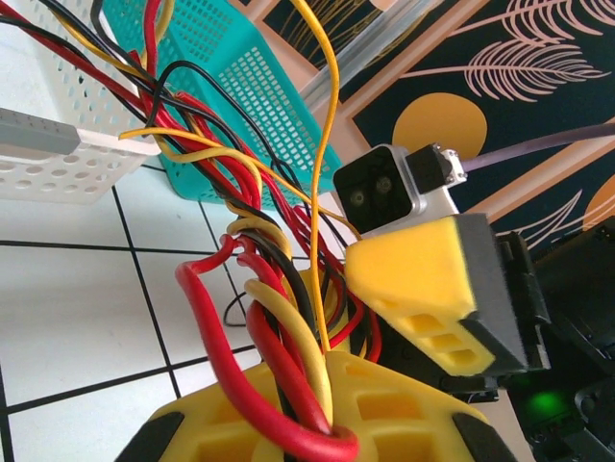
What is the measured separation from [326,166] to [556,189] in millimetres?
407

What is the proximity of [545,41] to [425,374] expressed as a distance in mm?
726

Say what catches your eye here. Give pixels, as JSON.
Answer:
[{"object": "cables", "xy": [279, 318]}]

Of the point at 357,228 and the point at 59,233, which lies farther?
the point at 59,233

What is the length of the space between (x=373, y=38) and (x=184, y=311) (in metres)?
0.72

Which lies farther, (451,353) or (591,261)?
(591,261)

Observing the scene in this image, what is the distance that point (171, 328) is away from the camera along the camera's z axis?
0.958 ft

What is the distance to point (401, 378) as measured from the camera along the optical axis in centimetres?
7.7

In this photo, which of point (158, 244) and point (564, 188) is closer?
point (158, 244)

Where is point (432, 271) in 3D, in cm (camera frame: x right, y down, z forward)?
(3.8, 1.2, 11.4)

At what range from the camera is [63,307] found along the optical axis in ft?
0.78

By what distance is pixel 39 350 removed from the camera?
0.701 feet

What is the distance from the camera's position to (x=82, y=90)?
1.025 ft

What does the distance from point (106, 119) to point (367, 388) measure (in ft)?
1.00

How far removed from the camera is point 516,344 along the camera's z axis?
123mm

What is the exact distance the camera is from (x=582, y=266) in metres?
0.20

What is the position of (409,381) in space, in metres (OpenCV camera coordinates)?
(0.021, 0.030, 0.076)

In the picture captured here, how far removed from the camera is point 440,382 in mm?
159
